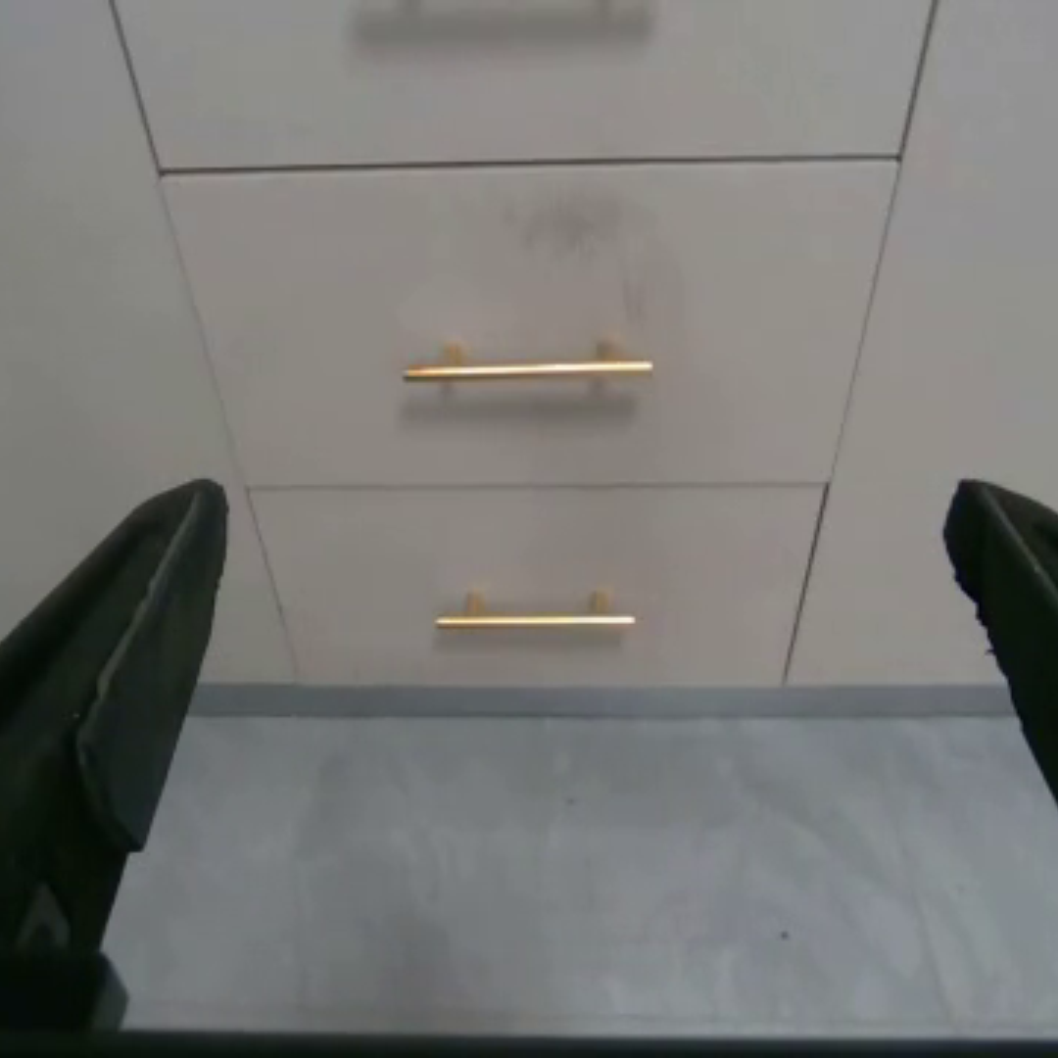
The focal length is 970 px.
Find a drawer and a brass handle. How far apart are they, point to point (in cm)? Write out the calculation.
Drawer: pixel (692, 553), depth ≈ 74.7 cm
Brass handle: pixel (462, 621), depth ≈ 78.6 cm
Gap in the image plane ≈ 18.8 cm
Depth gap = 78.6 - 74.7 = 3.9 cm
Total distance = √(gap in the image plane² + depth gap²) = √(18.8² + 3.9²) = 19.2 cm
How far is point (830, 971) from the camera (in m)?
0.73
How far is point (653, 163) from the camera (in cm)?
52.8
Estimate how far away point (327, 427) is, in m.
0.66
